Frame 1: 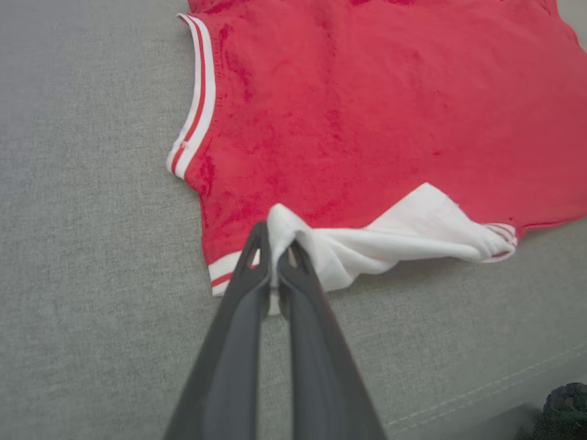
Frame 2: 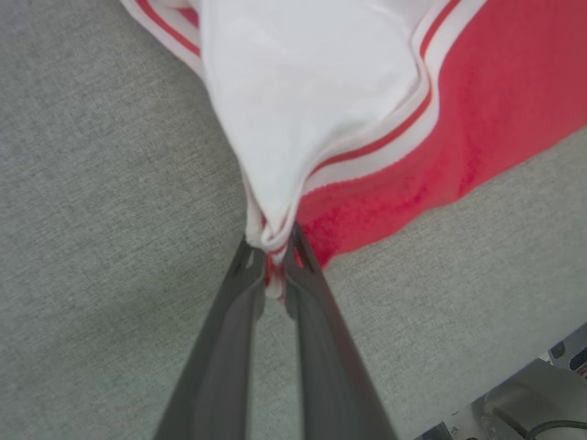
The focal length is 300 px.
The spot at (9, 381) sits eleven centimetres from the camera.
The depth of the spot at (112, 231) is eleven centimetres.
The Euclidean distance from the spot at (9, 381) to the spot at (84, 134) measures eleven centimetres.
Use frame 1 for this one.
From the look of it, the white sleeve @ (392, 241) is fifteen centimetres from the camera.
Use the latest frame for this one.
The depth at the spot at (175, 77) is eleven centimetres.
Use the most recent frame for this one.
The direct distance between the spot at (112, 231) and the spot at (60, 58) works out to seven centimetres.
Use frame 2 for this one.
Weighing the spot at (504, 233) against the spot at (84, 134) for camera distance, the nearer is the spot at (84, 134).
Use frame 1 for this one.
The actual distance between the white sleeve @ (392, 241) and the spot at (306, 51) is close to sixteen centimetres.
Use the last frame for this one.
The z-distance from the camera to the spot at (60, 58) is ten centimetres.
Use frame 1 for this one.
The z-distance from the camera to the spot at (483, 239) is eighteen centimetres.
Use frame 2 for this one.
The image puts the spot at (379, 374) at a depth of fifteen centimetres.
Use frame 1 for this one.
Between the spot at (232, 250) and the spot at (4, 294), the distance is twelve centimetres.
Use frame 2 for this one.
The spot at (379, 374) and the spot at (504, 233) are nine centimetres apart.
